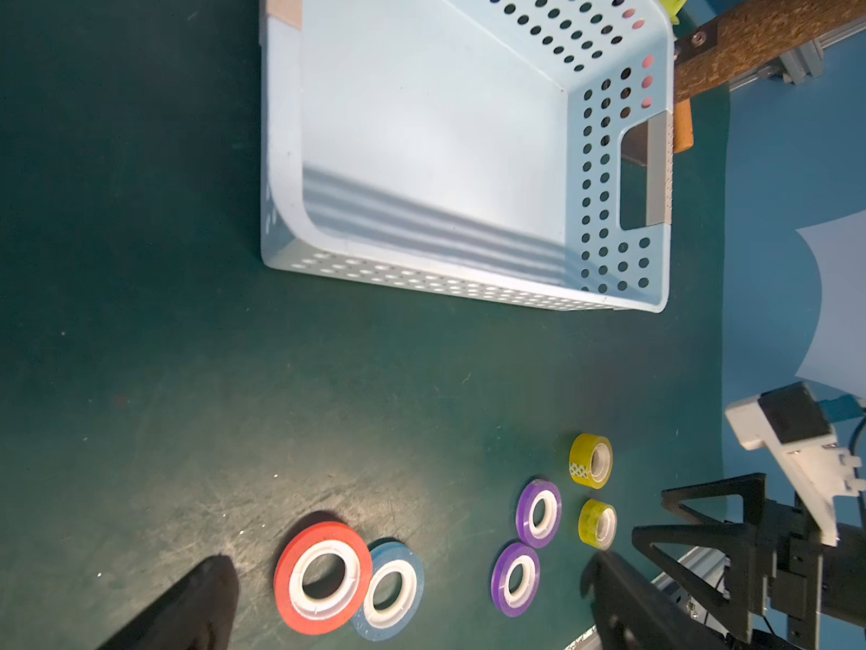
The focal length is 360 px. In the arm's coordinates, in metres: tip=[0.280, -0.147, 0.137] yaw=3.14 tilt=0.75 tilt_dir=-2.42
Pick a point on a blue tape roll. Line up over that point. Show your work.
Blue tape roll: at (394, 558)
Spot straight below the gripper: (283, 443)
Offset right in the picture ≈ 0.068 m
Offset up in the picture ≈ -0.079 m
Picture right, in the arm's axes = (cos(yaw), sin(yaw)) = (cos(3.14), sin(3.14)) = (-1.000, 0.002)
Picture up, in the arm's axes = (-sin(yaw), cos(yaw)) = (-0.002, -1.000)
Move = offset right × picture right + offset up × picture up = 0.068 × (-1.000, 0.002) + (-0.079) × (-0.002, -1.000) = (-0.068, 0.079) m
New position = tip + move = (0.280, -0.147) + (-0.068, 0.079) = (0.212, -0.068) m
Distance to move = √((-0.068)² + 0.079²) = 0.104 m
Lined up to begin with (within 0.02 m)? 0.104 ≥ 0.02, so no
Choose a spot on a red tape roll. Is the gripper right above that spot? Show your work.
Red tape roll: at (311, 615)
Spot straight below the gripper: (283, 443)
Offset right in the picture ≈ 0.013 m
Offset up in the picture ≈ -0.090 m
Picture right, in the arm's axes = (cos(yaw), sin(yaw)) = (cos(3.14), sin(3.14)) = (-1.000, 0.002)
Picture up, in the arm's axes = (-sin(yaw), cos(yaw)) = (-0.002, -1.000)
Move = offset right × picture right + offset up × picture up = 0.013 × (-1.000, 0.002) + (-0.090) × (-0.002, -1.000) = (-0.013, 0.090) m
New position = tip + move = (0.280, -0.147) + (-0.013, 0.090) = (0.267, -0.057) m
Distance to move = √((-0.013)² + 0.090²) = 0.091 m
Lined up (within 0.02 m)? 0.091 ≥ 0.02, so no
